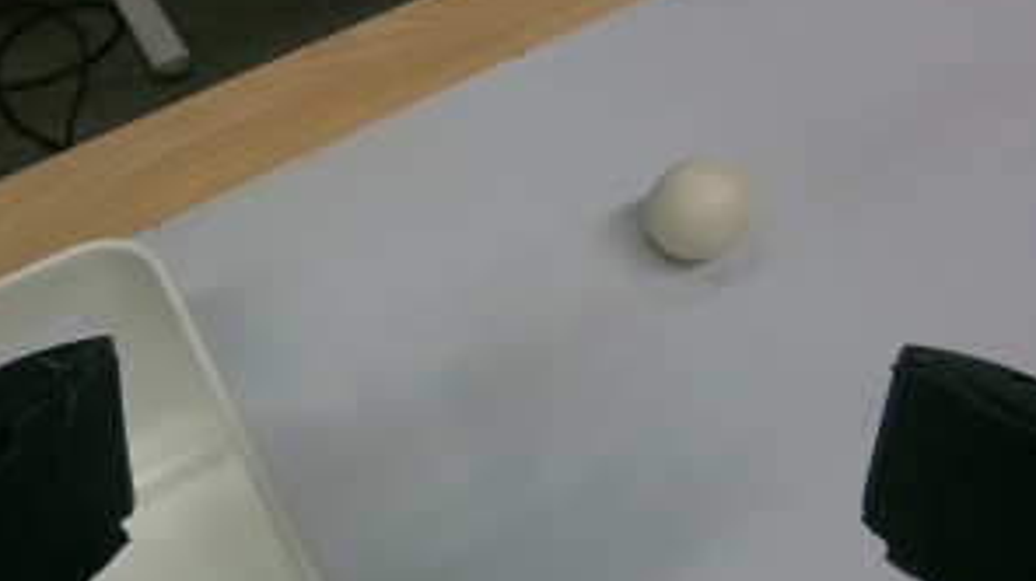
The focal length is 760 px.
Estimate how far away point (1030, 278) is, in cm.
30.4
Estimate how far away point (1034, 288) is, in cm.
30.1
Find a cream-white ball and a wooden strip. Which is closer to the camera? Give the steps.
Cream-white ball: at (698, 204), depth ~ 28.9 cm
Wooden strip: at (113, 187), depth ~ 38.8 cm
Compare the depths: 28.9 < 38.8
Closer to the camera: cream-white ball
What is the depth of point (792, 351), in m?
0.29
